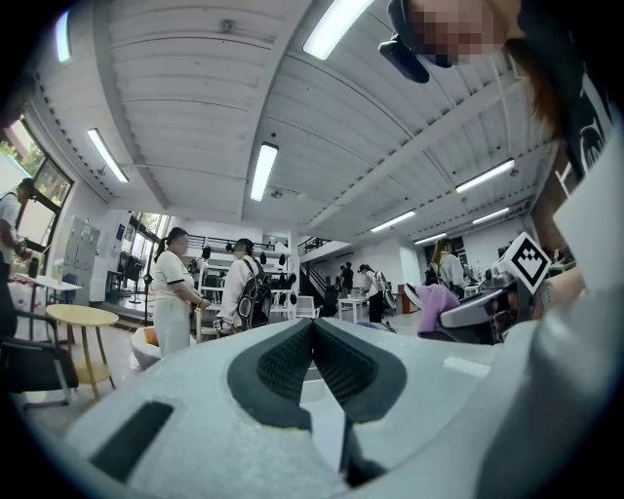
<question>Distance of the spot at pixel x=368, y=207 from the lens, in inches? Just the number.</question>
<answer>135</answer>
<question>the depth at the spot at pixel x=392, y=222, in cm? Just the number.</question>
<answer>321</answer>
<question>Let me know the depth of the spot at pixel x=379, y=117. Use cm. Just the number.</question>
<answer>137</answer>
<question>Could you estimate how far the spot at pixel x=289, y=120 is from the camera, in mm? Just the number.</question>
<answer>1450</answer>
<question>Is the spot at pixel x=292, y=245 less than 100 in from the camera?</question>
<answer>Nope.</answer>
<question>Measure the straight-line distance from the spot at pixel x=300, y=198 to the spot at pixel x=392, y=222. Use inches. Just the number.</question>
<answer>88</answer>
